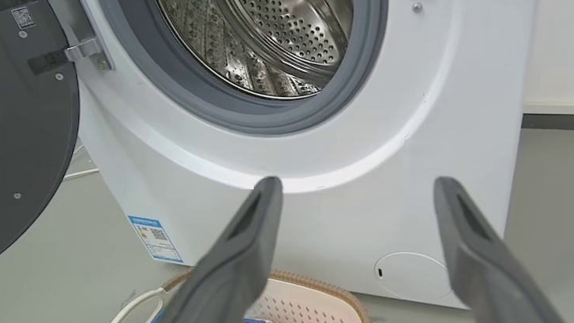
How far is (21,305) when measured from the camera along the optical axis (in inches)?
32.82

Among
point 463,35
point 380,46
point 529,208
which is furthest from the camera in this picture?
point 529,208

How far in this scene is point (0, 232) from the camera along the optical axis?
0.525 meters

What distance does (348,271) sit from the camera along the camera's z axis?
0.586m

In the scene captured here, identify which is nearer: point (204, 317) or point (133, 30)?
point (204, 317)

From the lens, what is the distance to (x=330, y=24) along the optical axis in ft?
2.536

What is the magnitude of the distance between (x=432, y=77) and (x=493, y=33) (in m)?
0.074

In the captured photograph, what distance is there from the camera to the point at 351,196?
0.492m

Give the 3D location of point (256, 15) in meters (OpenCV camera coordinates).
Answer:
(-0.060, -0.292, 0.797)

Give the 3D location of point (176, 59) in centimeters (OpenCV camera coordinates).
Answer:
(-14.8, -13.8, 55.7)

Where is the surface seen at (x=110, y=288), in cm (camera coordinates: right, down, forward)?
(-33.9, 24.8, 80.8)

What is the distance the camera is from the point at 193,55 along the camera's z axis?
0.583m

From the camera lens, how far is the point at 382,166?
44.4 centimetres

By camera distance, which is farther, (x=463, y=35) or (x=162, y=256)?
(x=162, y=256)

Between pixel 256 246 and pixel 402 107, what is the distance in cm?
35.4

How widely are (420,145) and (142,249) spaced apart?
68.4 cm

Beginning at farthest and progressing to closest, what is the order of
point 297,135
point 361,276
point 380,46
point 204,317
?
point 361,276, point 297,135, point 380,46, point 204,317

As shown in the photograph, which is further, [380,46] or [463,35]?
[380,46]

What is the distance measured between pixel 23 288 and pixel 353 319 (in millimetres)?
741

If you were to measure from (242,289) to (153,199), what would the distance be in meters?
0.614

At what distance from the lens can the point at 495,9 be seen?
0.997 feet

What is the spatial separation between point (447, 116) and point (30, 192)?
0.508 metres

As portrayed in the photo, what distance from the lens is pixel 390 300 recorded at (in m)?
0.624
